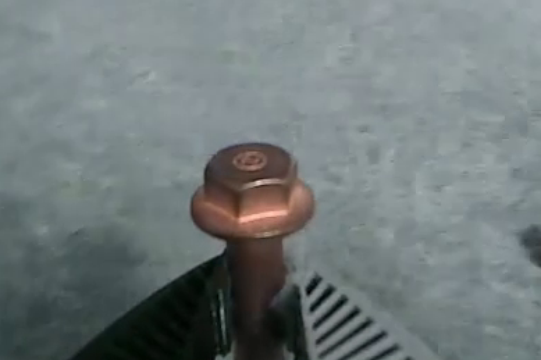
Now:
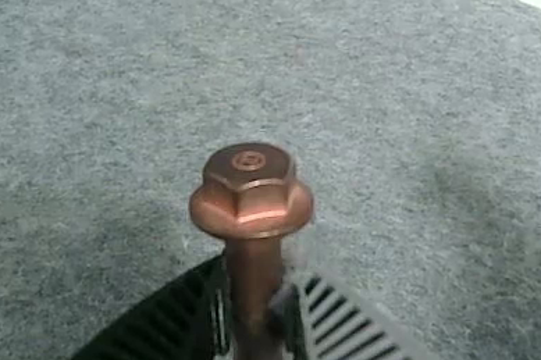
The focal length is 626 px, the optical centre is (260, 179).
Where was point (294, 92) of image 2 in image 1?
[134, 52]
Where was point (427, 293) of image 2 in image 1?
hidden
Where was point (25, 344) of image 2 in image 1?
out of view
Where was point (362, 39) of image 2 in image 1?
out of view
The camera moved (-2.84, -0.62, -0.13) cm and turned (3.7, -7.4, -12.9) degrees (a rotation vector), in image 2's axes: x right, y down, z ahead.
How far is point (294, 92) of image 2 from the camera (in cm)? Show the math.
Same point in image 1: (134, 52)
Lens distortion: small
With the camera's turn undone = (134, 52) rotated by (-3.7, 7.4, 12.9) degrees = (243, 80)
Disparity in x = 243 − 294 = -51 px
Pixels from centre = 243 − 260 = -17 px
Depth = (focal length × move right − pixels from centre × move ahead) / disparity = (626 × (-2.84) − (-17) × (-0.13)) / (-51) = (-1777.84 − 2.21) / (-51) = -1780.05 / (-51) = 34.9 cm
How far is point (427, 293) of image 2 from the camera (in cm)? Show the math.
Same point in image 1: hidden, so can't triangulate
Depth by eye ≈ 26.1 cm
